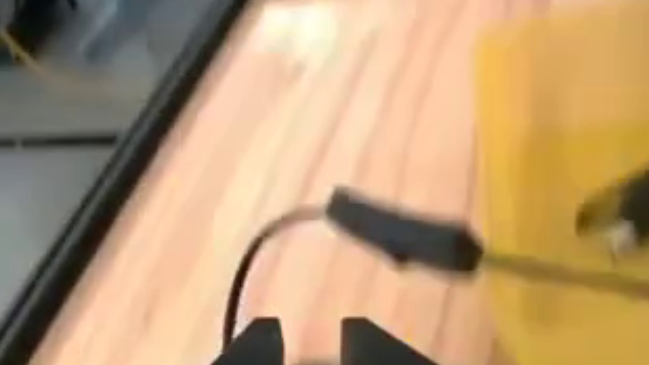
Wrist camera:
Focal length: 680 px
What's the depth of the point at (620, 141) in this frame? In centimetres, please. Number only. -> 36.1
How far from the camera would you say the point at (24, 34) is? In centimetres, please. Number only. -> 290.5
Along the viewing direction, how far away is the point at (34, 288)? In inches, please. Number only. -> 15.2
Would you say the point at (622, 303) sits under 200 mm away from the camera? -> no
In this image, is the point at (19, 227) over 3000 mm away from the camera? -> no
